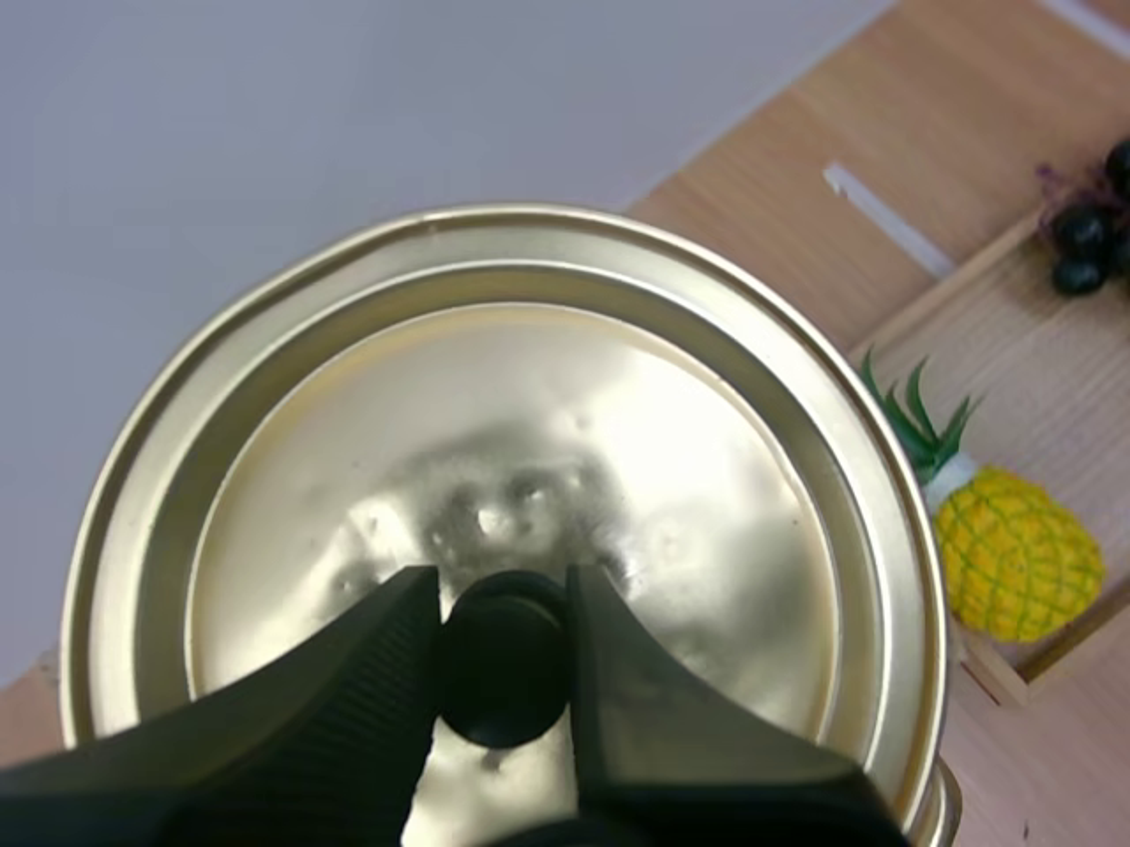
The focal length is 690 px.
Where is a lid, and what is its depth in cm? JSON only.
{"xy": [477, 392], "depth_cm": 14.8}
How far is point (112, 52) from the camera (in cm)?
49.9
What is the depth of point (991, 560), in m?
0.258
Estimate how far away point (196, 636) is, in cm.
14.6
